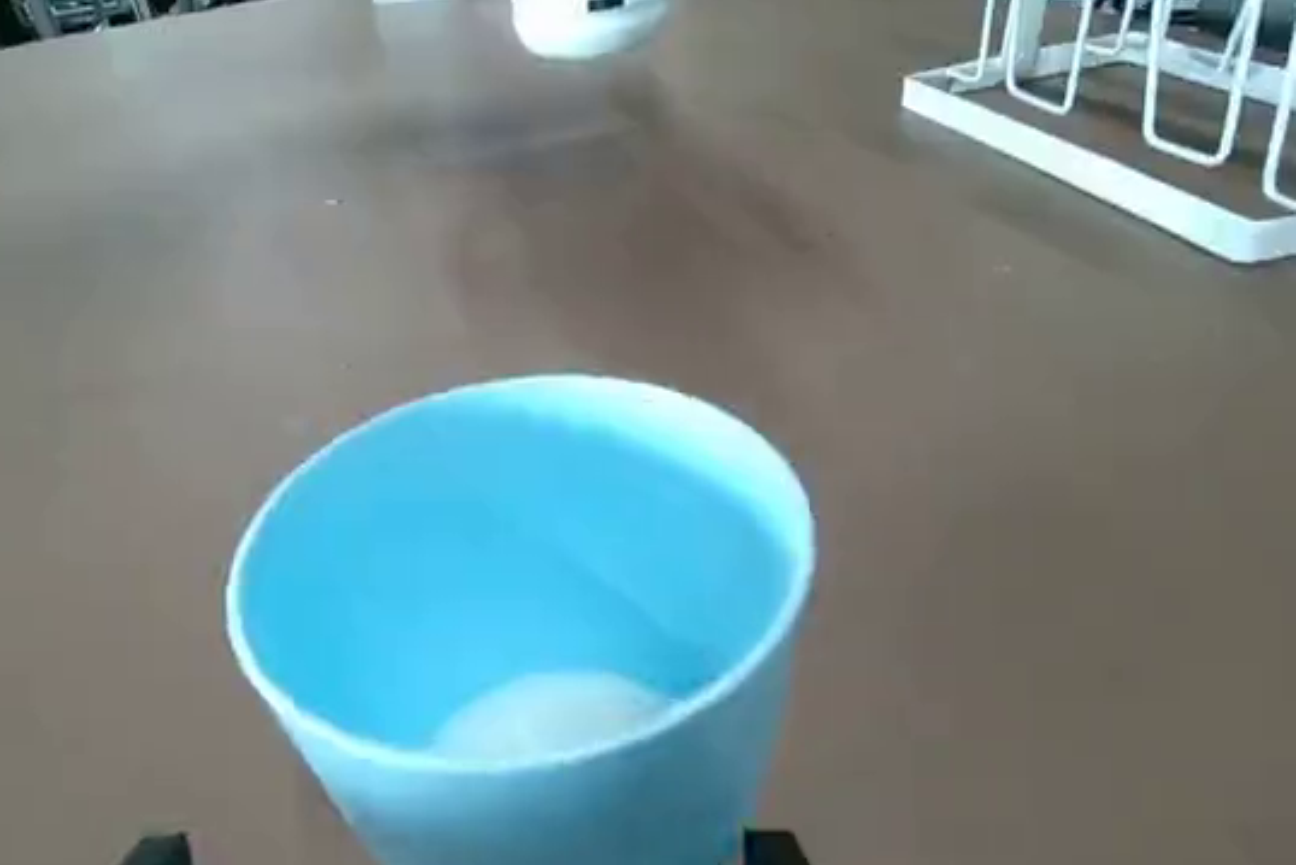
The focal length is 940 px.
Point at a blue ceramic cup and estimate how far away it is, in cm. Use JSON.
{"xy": [581, 531], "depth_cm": 16.5}
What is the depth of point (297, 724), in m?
0.112
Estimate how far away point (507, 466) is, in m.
0.160
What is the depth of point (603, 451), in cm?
15.6
